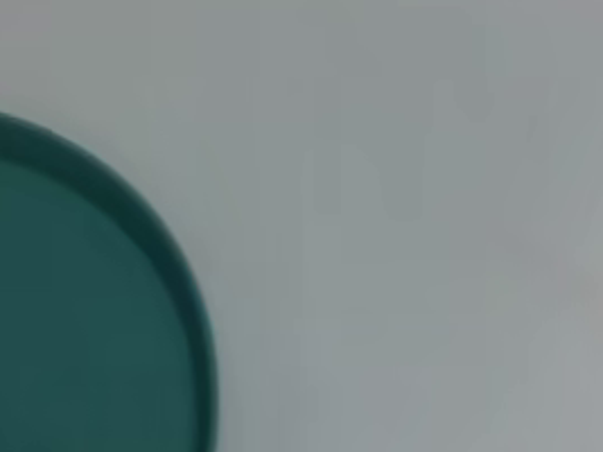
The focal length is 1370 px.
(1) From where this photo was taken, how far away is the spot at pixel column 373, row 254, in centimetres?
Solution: Approx. 43.0 cm.
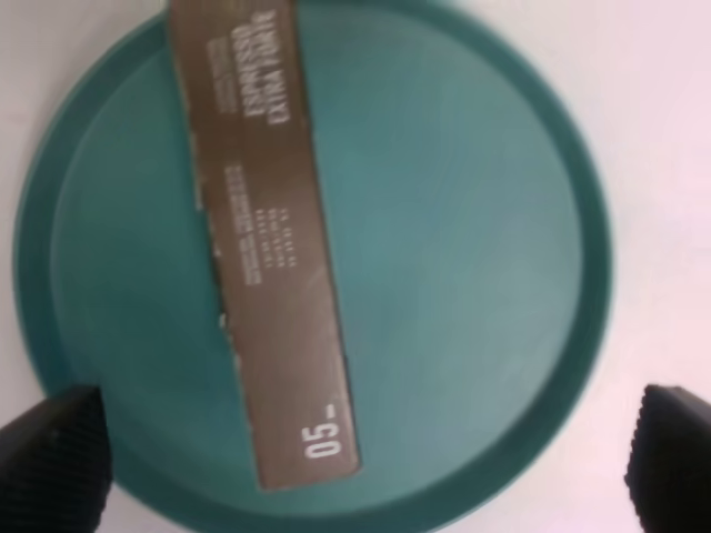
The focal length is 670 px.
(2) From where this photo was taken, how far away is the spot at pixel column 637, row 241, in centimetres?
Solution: Approx. 27.3 cm.
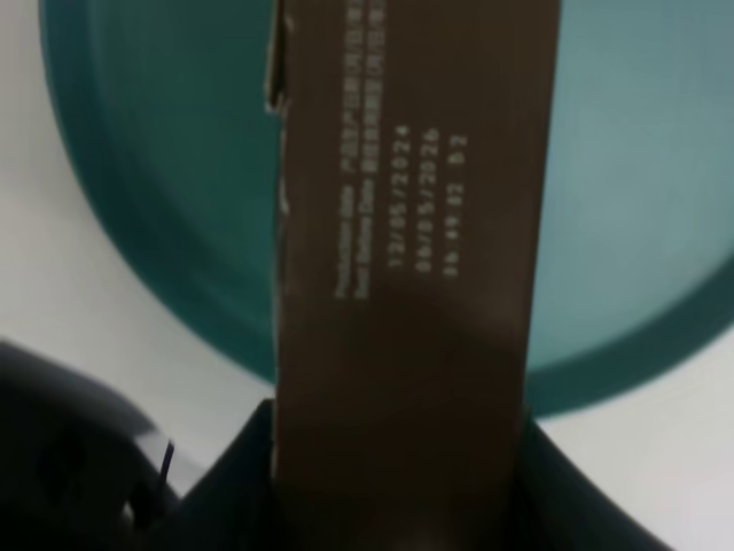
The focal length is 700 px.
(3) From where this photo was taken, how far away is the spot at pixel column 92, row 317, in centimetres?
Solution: Approx. 26.3 cm.
